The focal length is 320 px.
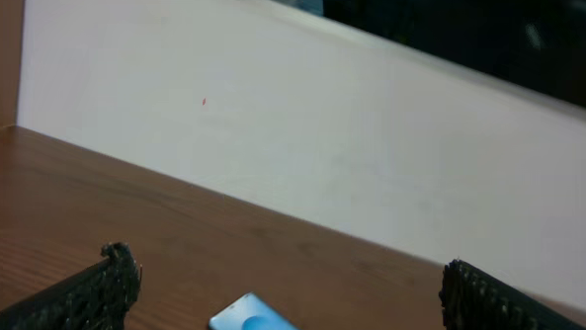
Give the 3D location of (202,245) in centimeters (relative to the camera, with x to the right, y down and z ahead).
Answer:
(-13.2, 11.7, 46.4)

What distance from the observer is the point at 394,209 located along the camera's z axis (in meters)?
0.642

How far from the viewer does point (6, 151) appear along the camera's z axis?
51.4cm

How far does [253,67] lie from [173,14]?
163 millimetres

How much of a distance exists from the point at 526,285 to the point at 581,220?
17.2cm

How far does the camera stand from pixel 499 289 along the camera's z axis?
0.240 feet

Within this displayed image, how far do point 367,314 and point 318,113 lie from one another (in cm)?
34.0

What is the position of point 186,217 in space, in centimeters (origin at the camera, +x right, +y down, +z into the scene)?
(-17.2, 8.5, 51.6)

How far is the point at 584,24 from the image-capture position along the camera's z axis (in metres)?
0.700

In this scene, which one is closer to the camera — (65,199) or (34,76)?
(65,199)

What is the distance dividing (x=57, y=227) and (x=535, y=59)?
3.135 ft

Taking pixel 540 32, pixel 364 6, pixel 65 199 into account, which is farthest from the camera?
pixel 540 32

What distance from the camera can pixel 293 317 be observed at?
0.394m

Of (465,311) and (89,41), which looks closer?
(465,311)

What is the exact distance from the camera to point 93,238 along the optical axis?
0.402 metres

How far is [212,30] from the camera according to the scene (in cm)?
55.2

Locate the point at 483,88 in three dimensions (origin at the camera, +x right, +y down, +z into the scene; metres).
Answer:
(0.342, -0.138, 0.575)

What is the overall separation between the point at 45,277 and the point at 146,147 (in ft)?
1.060

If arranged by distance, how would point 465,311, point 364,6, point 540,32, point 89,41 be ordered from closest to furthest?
1. point 465,311
2. point 89,41
3. point 364,6
4. point 540,32

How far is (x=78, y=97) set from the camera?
58.9 cm

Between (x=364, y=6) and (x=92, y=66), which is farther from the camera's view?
(x=364, y=6)

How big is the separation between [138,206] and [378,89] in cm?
45.1

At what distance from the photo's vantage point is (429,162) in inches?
24.15
